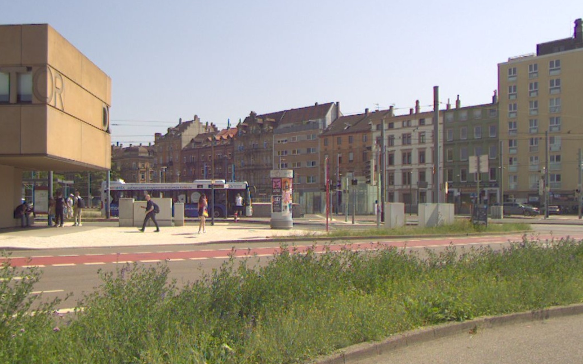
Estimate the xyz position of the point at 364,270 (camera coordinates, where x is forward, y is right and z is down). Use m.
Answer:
(7.90, 0.97, 1.18)

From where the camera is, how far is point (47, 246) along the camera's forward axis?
49.9 ft

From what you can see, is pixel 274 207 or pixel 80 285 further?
pixel 274 207

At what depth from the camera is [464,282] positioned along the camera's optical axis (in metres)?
7.31

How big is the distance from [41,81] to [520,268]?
1708cm

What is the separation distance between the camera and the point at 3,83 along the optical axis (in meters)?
19.4

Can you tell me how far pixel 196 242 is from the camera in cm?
1748

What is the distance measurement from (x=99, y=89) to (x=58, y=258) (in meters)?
16.7

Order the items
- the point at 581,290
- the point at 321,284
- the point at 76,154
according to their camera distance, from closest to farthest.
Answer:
the point at 321,284, the point at 581,290, the point at 76,154

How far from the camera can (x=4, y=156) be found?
2117cm

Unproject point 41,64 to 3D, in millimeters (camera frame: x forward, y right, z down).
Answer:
(19291, -9128, -4151)

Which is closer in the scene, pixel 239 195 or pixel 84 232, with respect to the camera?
pixel 84 232

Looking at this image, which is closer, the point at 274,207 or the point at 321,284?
the point at 321,284

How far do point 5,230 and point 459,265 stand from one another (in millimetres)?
16542

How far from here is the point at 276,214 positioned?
1077 inches

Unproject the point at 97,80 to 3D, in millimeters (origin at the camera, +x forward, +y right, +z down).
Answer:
(26364, -9592, -4831)

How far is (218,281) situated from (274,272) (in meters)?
0.64

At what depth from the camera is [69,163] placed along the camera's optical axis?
26380 millimetres

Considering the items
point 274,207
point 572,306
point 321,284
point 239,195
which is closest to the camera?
point 321,284

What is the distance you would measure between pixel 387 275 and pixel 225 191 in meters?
36.6

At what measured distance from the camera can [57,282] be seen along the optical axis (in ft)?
29.4

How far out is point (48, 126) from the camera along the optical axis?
19.7m

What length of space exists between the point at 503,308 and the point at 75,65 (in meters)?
20.7
